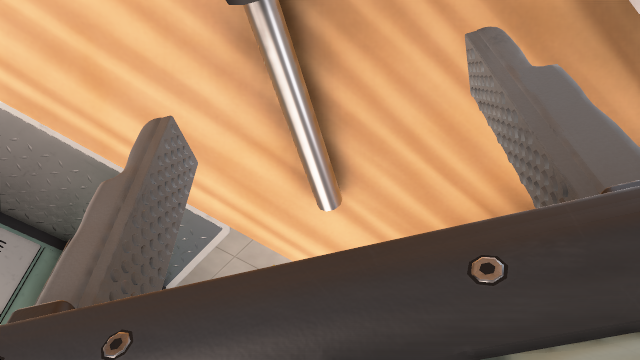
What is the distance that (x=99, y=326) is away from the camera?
0.070m

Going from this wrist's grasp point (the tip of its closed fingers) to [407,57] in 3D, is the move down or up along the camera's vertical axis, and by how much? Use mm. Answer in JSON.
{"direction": "up", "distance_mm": 23}

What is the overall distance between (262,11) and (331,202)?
0.090 metres

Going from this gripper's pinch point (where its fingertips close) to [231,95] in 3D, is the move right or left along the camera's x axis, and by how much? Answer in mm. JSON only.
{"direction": "left", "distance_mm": 36}

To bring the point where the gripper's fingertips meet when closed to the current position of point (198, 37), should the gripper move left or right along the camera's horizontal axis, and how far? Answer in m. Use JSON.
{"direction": "left", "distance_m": 0.045}

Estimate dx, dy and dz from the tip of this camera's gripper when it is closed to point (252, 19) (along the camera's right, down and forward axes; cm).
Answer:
(-2.3, -2.9, 1.0)

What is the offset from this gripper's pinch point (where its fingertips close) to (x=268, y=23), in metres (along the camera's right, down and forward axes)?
(-0.017, -0.028, 0.009)

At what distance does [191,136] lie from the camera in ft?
0.673

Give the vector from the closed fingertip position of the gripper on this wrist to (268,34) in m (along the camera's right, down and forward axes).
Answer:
(-0.017, -0.025, 0.012)

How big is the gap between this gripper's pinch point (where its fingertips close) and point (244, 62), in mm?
50

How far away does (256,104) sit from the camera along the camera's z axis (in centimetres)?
19.7

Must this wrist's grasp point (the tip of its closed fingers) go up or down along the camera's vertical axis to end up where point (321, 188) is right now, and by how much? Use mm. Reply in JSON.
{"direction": "down", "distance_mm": 28}

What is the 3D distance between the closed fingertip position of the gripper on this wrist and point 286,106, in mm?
34

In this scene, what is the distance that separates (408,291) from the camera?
60 millimetres

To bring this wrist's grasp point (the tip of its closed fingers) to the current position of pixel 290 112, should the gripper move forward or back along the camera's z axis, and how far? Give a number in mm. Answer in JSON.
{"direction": "forward", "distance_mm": 32}

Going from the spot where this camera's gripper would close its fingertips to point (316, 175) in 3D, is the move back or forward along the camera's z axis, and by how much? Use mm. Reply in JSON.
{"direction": "forward", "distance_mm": 53}

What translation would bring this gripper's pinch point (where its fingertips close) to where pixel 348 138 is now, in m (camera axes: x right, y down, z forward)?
(0.012, 0.006, 0.057)

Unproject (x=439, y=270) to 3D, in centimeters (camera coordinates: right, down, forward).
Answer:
(1.5, 1.1, 6.1)
